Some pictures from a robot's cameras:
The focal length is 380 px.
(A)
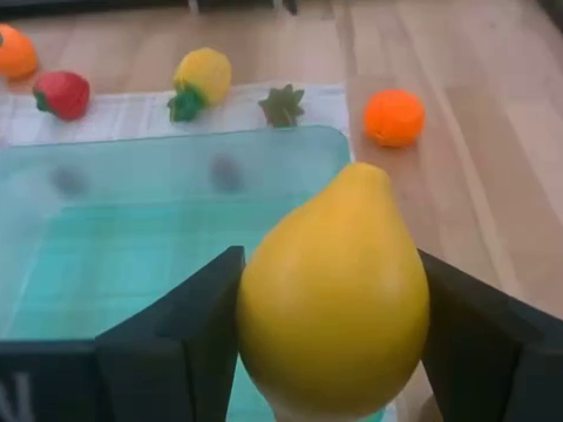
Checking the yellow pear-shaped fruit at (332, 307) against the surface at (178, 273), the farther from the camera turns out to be the surface at (178, 273).
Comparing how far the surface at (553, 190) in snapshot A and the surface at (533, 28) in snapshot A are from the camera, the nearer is the surface at (553, 190) in snapshot A.
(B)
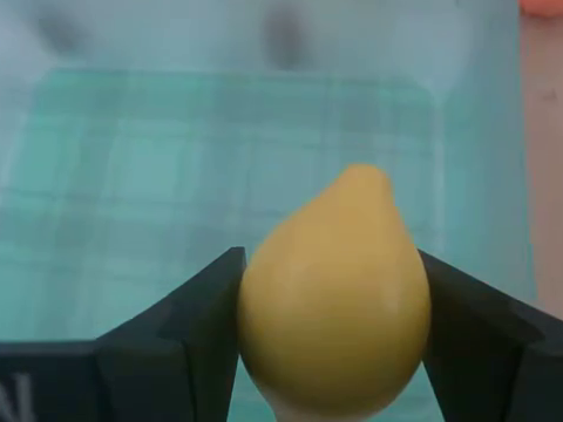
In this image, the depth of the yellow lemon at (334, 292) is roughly 74 mm.
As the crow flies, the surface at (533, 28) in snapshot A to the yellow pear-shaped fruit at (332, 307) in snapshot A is 491 mm.
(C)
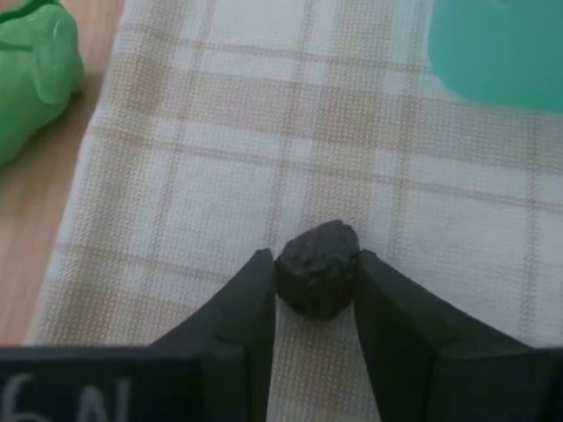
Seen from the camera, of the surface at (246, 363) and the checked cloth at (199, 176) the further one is the checked cloth at (199, 176).
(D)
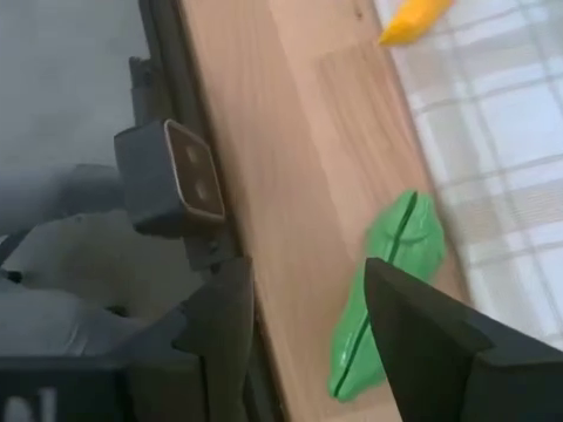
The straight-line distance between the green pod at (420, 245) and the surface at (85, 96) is 1250 mm.
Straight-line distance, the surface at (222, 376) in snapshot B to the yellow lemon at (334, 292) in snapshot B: 34 mm.
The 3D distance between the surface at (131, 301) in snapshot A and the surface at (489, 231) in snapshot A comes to 272 mm.
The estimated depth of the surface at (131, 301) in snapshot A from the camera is 274 mm.
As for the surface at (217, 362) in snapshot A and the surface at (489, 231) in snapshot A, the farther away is the surface at (489, 231) in snapshot A.
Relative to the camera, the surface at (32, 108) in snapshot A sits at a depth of 388 mm.
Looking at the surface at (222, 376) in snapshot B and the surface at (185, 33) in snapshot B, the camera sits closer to the surface at (222, 376) in snapshot B.
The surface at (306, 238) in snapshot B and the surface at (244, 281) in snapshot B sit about 18 mm from each other.
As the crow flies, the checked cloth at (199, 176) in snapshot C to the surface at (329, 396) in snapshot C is 76 mm.
